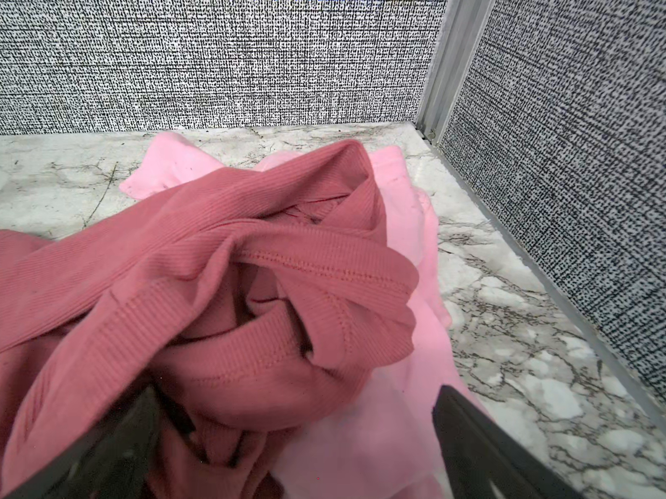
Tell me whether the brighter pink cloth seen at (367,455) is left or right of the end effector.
Right.

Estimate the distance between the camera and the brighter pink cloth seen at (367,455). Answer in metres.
Approximately 0.113 m.

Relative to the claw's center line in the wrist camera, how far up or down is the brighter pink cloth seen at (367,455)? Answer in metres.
Down by 0.035 m.

